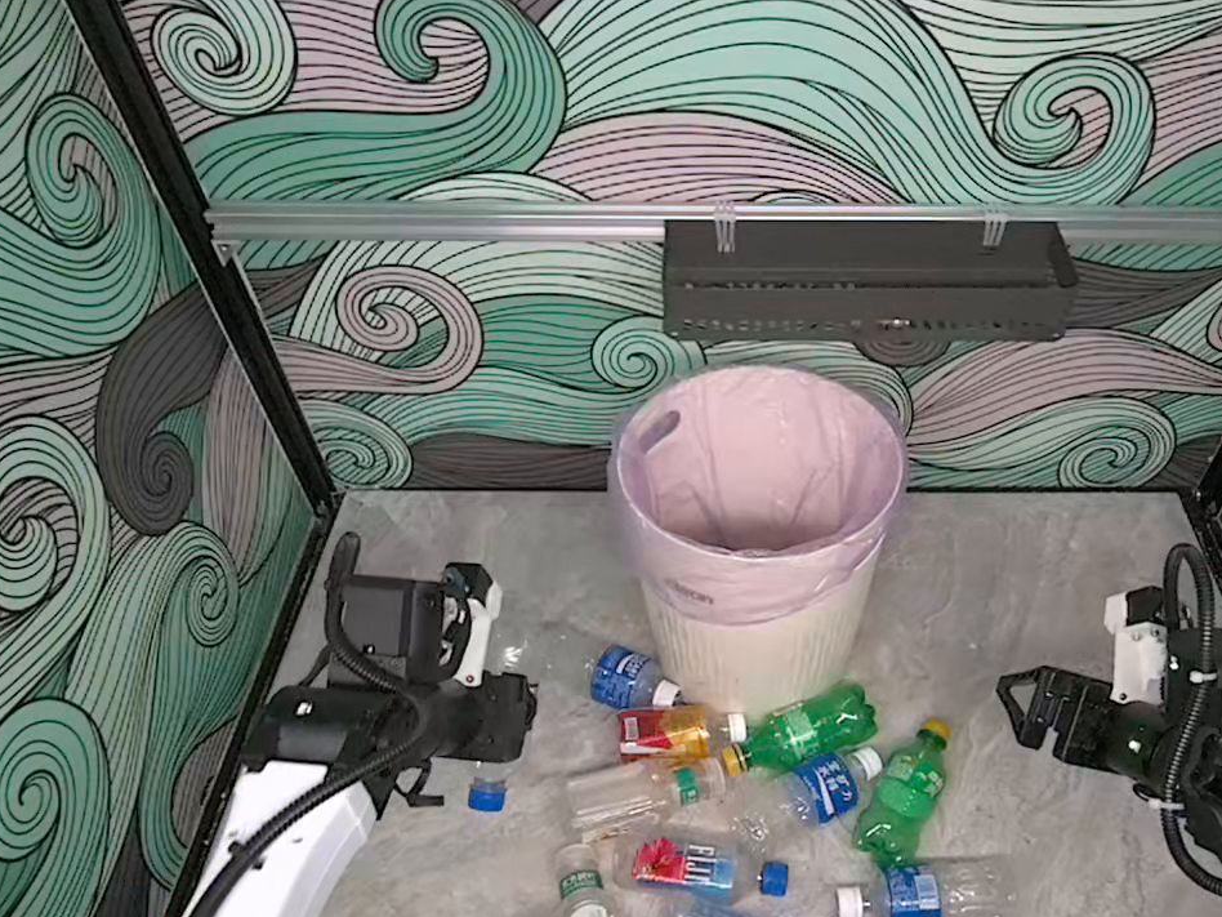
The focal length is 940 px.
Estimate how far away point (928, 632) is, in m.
1.096
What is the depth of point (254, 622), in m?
1.112
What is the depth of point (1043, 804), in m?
0.956
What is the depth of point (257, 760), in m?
0.509
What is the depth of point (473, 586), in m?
0.709
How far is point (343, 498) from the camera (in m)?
1.240
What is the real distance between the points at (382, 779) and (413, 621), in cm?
11.1
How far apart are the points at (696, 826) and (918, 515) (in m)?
0.513
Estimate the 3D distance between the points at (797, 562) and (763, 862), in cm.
29.7
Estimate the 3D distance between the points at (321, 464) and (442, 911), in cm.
63.2
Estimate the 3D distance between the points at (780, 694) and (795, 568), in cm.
22.4
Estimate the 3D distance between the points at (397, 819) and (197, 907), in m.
0.507
